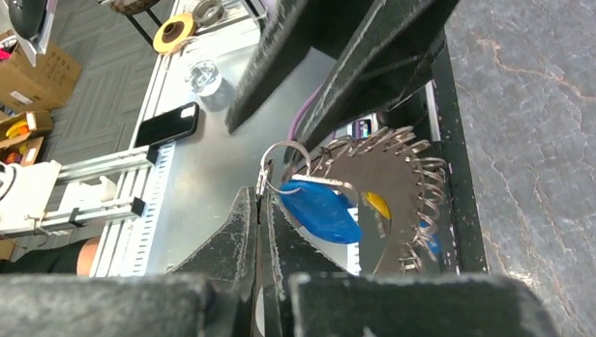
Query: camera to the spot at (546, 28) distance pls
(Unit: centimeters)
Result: About 59.1cm.
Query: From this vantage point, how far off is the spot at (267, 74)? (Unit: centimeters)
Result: About 15.4cm from the camera.
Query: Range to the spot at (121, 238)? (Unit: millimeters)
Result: Looks like 723mm.
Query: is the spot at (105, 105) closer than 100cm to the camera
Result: No.
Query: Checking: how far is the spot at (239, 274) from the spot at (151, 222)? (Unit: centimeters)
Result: Looks like 68.2cm.
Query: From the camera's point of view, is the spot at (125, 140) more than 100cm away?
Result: Yes.
